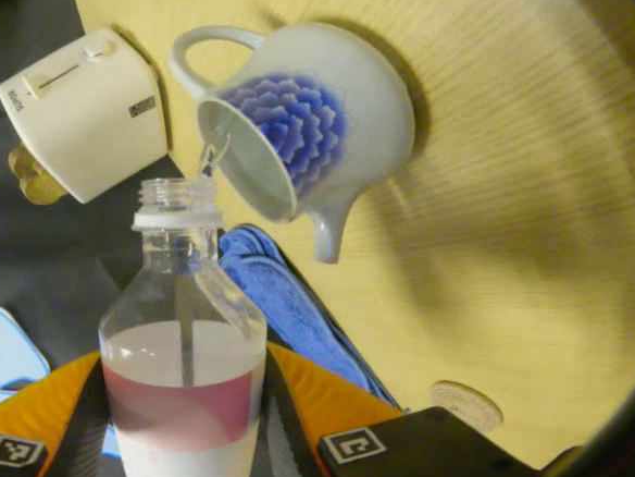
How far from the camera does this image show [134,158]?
41.0 centimetres

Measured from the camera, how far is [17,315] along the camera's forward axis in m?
0.37

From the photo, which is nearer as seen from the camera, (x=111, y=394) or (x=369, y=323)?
(x=111, y=394)

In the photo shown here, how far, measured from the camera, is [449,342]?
10.86 inches

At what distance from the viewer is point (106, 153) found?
337mm

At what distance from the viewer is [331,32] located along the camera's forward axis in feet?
0.43

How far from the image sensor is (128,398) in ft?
0.30

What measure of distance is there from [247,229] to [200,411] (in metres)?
0.36

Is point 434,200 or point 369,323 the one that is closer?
point 434,200

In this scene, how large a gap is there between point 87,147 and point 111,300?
0.896ft

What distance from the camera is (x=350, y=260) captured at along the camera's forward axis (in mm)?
319

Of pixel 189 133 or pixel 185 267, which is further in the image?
pixel 189 133

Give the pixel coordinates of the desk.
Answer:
[511,130]

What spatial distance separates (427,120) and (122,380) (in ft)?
0.59

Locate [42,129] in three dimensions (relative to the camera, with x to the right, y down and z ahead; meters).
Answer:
(-0.246, -0.116, 0.230)

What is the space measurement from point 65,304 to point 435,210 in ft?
1.64

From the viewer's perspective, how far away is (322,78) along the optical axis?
0.13 meters

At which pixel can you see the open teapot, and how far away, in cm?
(306, 124), 13.1 cm

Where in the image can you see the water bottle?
[186, 370]

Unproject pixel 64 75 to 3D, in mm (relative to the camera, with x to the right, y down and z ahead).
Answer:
(-227, -179, 230)

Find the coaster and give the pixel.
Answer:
[465,406]
